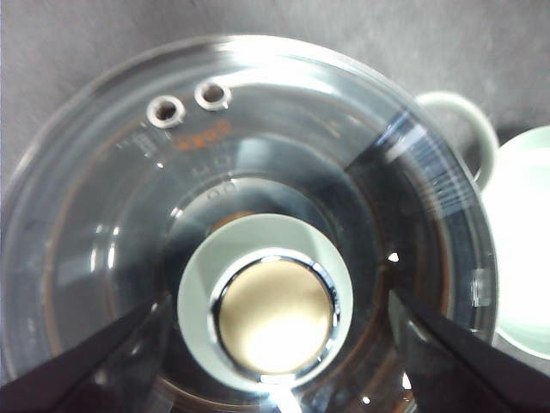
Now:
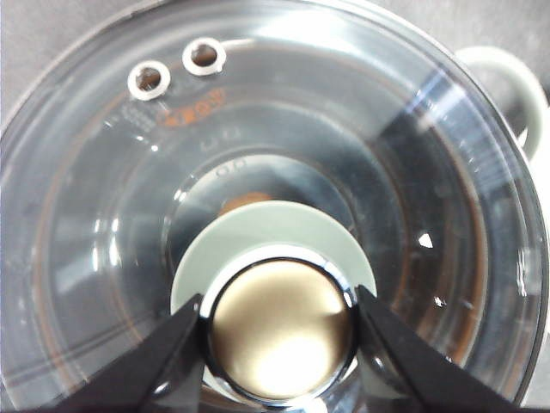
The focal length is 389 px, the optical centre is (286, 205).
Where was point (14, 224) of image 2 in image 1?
[29, 233]
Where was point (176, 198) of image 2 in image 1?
[173, 214]
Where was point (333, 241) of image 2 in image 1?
[315, 248]
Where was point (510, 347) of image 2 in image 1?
hidden
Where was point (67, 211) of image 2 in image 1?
[75, 223]
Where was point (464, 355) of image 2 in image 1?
hidden
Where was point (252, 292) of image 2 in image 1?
[249, 286]
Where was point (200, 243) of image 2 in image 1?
[203, 249]
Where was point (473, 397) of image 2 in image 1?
on the gripper
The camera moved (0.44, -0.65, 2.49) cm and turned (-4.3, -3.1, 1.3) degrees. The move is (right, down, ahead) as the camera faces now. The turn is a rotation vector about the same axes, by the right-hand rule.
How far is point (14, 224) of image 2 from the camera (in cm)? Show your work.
In image 1: (29, 233)
Lens distortion: small
With the camera's turn undone = (29, 233) rotated by (4.3, 3.1, -1.3) degrees = (59, 209)
Parallax in x = 59 - 14 = 45 px
Pixels from centre = 59 - 286 = -227 px
Depth = (focal length × move right - pixels from centre × move ahead) / parallax = (389 × 0.44 - (-227) × 2.49) / 45 = (171.16 - (-565.23)) / 45 = 736.39 / 45 = 16.4 cm
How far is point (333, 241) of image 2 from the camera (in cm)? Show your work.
In image 1: (315, 248)
Lens distortion: small
With the camera's turn undone = (315, 248) rotated by (4.3, 3.1, -1.3) degrees = (337, 218)
Parallax in y = 218 - 241 = -23 px
Pixels from centre = 218 - 205 = 13 px
Depth = (focal length × move down - pixels from centre × move ahead) / parallax = (389 × (-0.65) - 13 × 2.49) / (-23) = (-252.85 - 32.37) / (-23) = -285.22 / (-23) = 12.4 cm
